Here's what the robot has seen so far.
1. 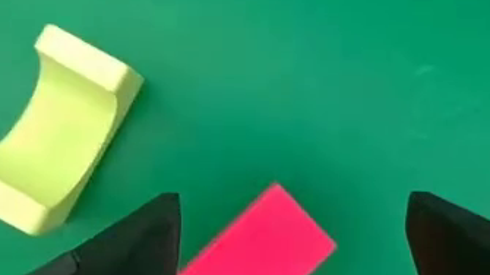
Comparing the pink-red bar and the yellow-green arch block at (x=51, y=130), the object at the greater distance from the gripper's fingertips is the yellow-green arch block.
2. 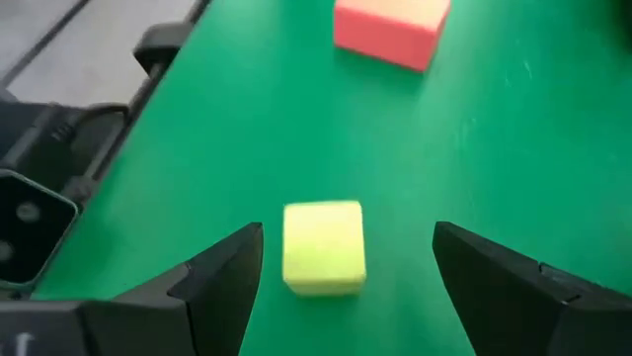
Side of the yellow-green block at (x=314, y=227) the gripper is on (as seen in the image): right
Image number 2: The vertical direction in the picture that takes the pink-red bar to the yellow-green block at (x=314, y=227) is down.
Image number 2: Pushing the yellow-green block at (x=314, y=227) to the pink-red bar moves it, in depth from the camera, farther
